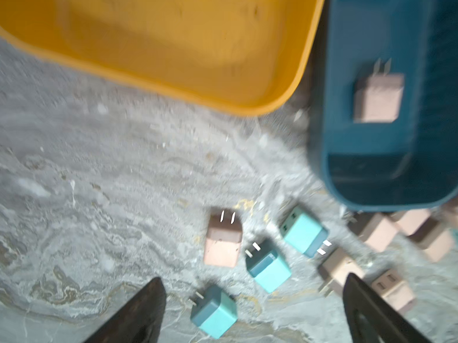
Operator: How much more must the gripper move forward for its fingers to be level with the yellow tray at (217, 50) in inches? Round it. Just the number.
Robot: 7
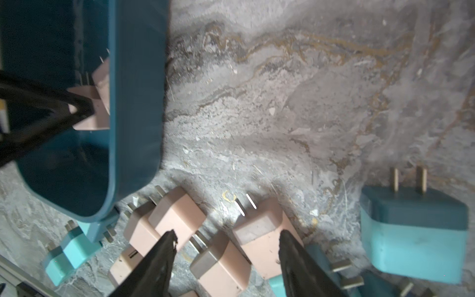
Operator: How much more must the gripper move forward for its fingers to be level with the blue bin at (86, 168) in inches? Round it. Just the number.
Robot: 5
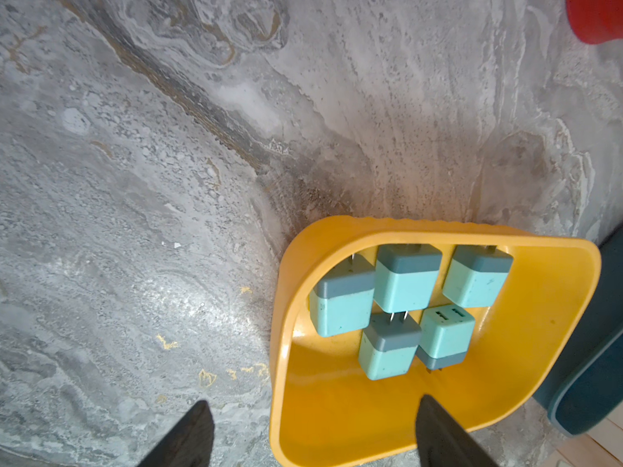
Operator: How much more must the gripper move forward for its fingers to be level with the teal plug at (479, 269) in inches? Round it. Just the number.
Robot: 5
